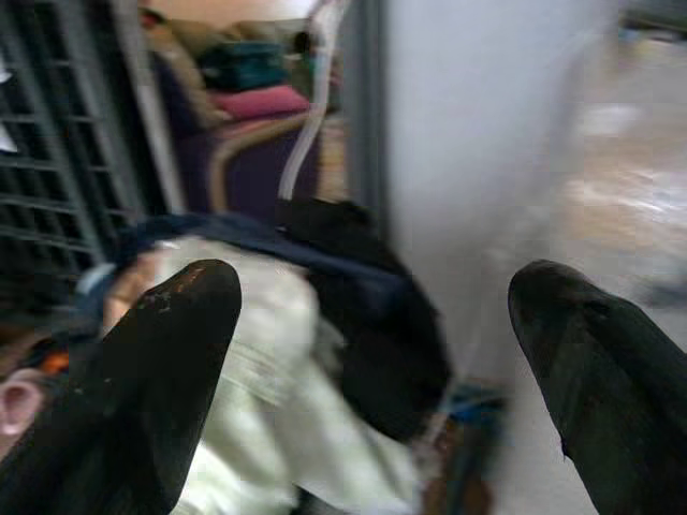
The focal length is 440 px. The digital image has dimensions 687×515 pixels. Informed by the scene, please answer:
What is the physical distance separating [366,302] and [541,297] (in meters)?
0.26

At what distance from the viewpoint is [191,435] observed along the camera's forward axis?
0.08 meters

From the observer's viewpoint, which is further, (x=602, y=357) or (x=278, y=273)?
(x=278, y=273)

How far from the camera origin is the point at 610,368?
0.07 metres

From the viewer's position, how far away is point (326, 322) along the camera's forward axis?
1.017 feet

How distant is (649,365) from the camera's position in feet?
0.20

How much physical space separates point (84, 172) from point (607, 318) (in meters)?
1.16

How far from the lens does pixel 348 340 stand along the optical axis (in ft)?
1.01

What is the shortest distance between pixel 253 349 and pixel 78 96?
90.8 cm

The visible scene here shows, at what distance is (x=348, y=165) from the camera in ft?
2.88

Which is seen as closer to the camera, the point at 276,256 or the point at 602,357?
the point at 602,357

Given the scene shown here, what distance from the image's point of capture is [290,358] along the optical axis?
0.27 meters

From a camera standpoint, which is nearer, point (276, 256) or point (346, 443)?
point (346, 443)

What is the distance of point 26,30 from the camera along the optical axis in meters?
0.87

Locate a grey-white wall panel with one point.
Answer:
(471, 160)

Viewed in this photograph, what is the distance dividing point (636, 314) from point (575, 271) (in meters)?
0.02

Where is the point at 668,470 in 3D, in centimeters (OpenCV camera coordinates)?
(4.4, 3.0, 6.0)

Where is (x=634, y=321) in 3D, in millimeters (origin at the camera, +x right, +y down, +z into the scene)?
(45, 11, 69)
